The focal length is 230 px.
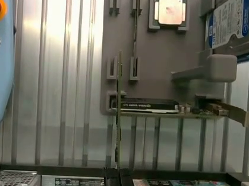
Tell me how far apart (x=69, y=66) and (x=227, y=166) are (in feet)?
1.053

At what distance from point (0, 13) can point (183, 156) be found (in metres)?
0.367

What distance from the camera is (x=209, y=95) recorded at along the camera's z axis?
37.0cm

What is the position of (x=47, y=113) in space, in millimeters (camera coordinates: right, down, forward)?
(-128, 35, 379)

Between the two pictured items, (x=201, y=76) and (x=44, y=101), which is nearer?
(x=201, y=76)

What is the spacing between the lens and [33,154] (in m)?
0.375

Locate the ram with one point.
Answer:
(119, 112)

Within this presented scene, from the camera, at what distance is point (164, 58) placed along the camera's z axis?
395mm

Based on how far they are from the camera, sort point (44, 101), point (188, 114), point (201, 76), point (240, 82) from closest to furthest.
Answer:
point (201, 76), point (188, 114), point (44, 101), point (240, 82)

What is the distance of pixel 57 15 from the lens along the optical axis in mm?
384

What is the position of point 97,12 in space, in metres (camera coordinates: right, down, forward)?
(-0.045, -0.133, 0.390)

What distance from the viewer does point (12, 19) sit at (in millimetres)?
339

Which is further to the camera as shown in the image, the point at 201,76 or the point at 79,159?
the point at 79,159

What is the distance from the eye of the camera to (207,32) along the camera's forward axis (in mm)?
387

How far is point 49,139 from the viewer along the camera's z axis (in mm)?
379

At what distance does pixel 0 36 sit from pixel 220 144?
396mm

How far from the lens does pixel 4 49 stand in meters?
0.332

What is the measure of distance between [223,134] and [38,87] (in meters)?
0.323
